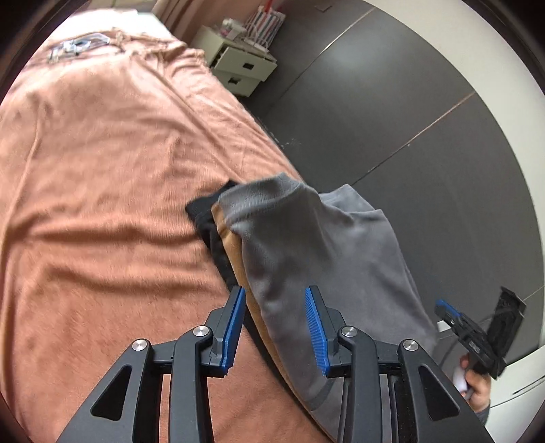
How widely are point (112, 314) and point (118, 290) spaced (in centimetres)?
1.9

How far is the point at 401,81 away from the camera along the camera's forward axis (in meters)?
0.66

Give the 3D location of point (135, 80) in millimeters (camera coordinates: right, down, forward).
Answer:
(-197, -222, 188)

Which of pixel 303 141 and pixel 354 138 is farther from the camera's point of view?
pixel 303 141

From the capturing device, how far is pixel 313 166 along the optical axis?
114.5 centimetres

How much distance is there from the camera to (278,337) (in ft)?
0.46

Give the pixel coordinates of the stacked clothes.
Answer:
(225, 239)

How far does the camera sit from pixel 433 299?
95.1 cm

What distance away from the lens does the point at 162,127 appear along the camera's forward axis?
8.15 inches

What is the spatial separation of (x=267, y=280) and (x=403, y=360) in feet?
0.36

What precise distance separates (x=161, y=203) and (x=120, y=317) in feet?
0.35

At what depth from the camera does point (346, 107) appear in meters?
0.89

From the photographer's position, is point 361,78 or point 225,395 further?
point 361,78

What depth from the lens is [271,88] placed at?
107.9cm

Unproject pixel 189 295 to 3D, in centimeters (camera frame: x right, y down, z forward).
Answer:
(-6.7, 4.7, 15.7)

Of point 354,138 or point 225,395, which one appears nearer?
point 225,395

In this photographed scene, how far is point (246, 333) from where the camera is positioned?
0.17 m

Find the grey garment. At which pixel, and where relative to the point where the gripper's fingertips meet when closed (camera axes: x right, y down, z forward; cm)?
[307, 245], offset (3.1, -2.6, 5.9)

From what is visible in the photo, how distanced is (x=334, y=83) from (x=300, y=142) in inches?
16.16
